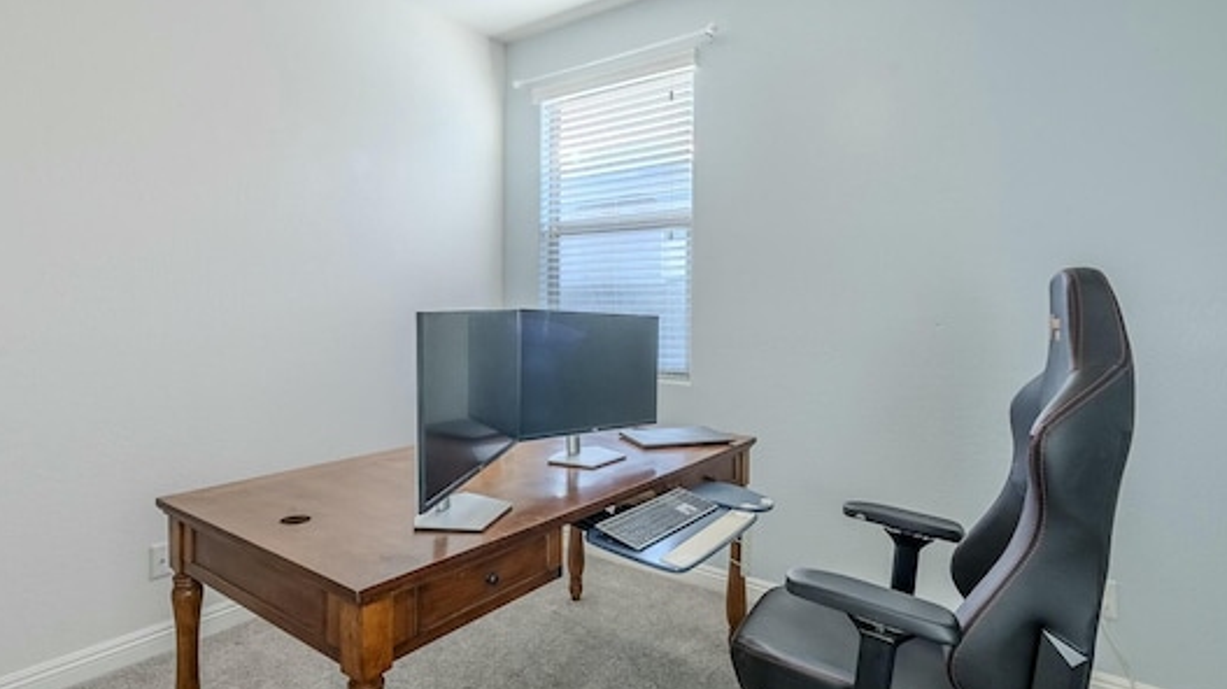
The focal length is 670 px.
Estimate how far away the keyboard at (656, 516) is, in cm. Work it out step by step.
Edge pixels: (594, 527), (717, 506)
Real size ≈ 31.5 cm
Size in the image = √((717 − 594)² + (527 − 506)²) = 125 px
Depth = focal length × real size / size in the image = 670 × 31.5 / 125 = 168.8 cm
